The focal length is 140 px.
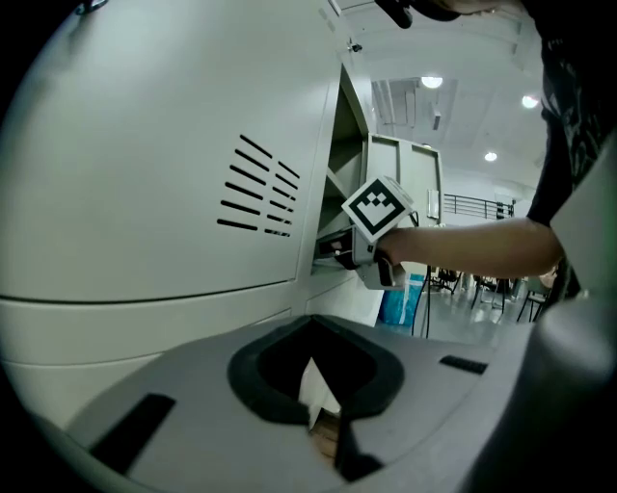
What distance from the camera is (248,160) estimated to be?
0.081 meters

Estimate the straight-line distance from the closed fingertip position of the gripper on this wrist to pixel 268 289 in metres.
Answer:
0.045

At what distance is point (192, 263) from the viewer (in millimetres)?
62

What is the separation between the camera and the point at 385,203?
0.161 m

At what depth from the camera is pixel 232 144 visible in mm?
69

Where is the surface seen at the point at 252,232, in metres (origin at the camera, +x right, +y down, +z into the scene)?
(-0.038, -0.011, 0.094)

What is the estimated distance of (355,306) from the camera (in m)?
0.432

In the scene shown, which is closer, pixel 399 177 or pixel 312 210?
pixel 312 210

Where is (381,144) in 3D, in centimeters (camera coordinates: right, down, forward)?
(22.6, -32.4, 37.1)

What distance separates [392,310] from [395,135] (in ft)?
15.420

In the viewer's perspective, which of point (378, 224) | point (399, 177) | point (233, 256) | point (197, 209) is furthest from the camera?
point (399, 177)

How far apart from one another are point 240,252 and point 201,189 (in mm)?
44

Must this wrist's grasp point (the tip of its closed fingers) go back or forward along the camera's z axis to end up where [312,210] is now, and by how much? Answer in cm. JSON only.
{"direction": "forward", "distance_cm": 4.5}

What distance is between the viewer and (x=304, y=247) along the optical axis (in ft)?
0.495

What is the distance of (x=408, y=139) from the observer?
334.7 centimetres

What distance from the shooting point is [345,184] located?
448mm

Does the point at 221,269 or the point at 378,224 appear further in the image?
the point at 378,224

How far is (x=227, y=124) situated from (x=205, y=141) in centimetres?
1.8

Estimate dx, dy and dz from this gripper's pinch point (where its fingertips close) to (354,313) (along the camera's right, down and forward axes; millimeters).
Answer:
(137, 156, 322)

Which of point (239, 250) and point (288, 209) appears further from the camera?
point (288, 209)

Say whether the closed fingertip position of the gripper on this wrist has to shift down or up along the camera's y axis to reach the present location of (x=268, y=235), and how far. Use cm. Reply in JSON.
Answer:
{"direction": "up", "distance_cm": 6.3}

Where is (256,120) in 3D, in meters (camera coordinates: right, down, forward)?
(-0.035, -0.087, 0.077)

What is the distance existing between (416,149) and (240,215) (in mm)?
550

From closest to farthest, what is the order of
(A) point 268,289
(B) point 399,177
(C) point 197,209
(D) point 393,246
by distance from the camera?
(C) point 197,209
(A) point 268,289
(D) point 393,246
(B) point 399,177

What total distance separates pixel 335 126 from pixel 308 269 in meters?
0.464

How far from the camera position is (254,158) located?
8.4cm

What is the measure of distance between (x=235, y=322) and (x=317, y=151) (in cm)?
17.9
